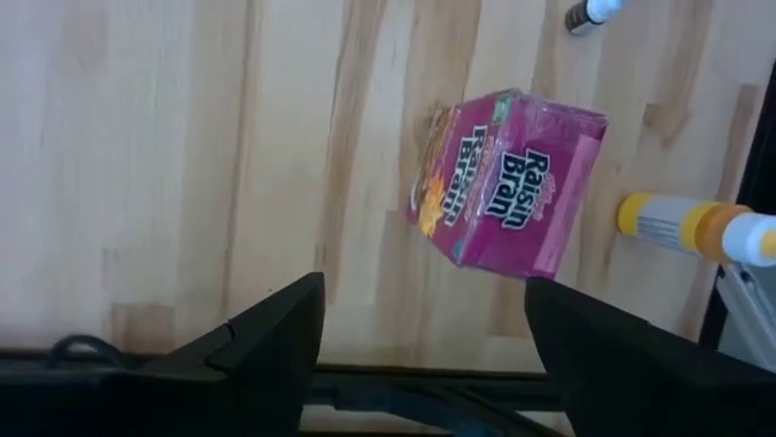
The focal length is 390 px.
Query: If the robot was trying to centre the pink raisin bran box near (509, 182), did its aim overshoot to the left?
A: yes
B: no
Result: A
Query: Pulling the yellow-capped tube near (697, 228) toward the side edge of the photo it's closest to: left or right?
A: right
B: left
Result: A
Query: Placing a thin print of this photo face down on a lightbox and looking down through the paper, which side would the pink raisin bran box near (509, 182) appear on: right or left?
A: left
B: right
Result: A
